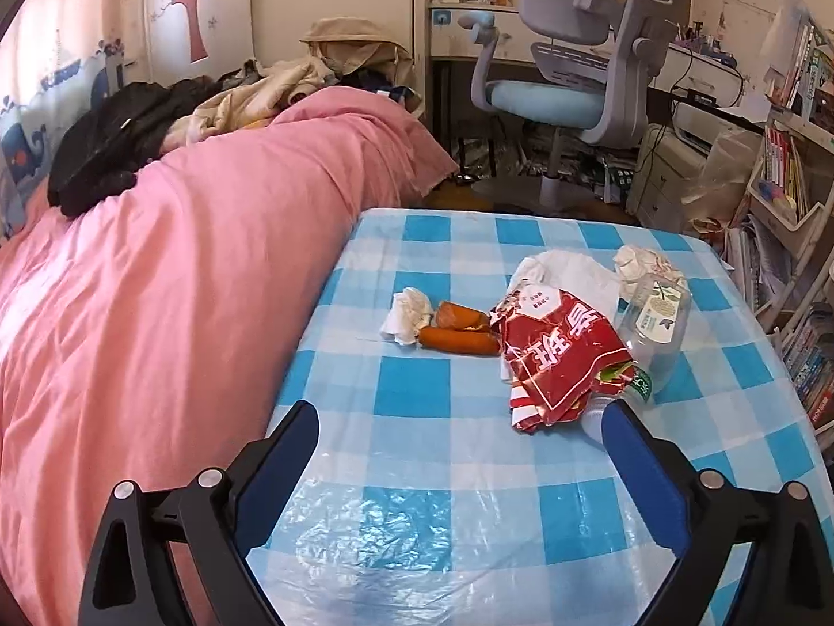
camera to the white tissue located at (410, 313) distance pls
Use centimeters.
Roughly 29.9 cm.
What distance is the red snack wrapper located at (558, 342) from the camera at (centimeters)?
Roughly 25.7 cm.
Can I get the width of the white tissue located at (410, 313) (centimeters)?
Roughly 3.5 cm.
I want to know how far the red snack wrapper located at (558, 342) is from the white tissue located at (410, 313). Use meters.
Roughly 0.124 m.
